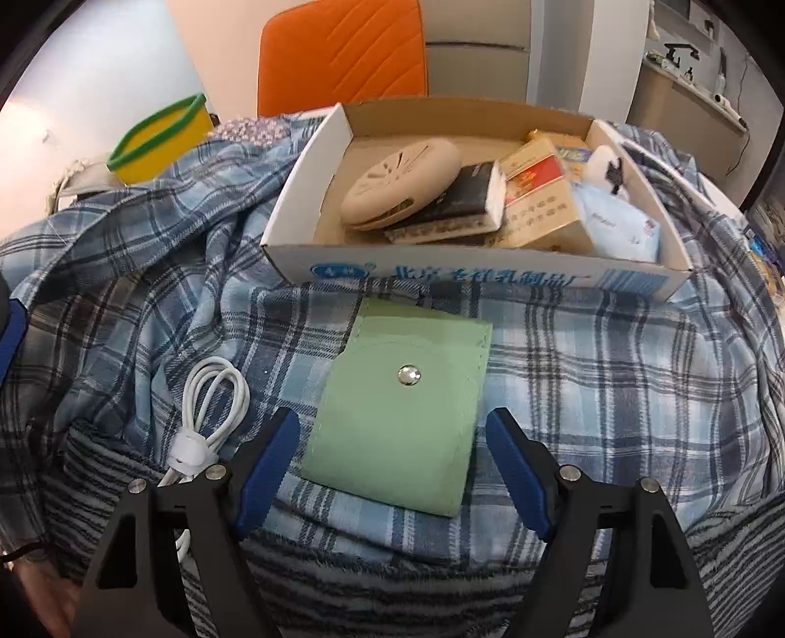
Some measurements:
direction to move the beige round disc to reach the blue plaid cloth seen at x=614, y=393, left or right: right
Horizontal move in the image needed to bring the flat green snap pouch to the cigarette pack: right.
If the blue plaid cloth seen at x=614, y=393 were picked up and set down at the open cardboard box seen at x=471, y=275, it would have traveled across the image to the left.
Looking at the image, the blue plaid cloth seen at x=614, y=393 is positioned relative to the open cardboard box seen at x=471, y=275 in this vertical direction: down.
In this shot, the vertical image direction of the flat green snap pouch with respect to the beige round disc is down.
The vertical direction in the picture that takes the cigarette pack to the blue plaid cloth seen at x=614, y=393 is down.
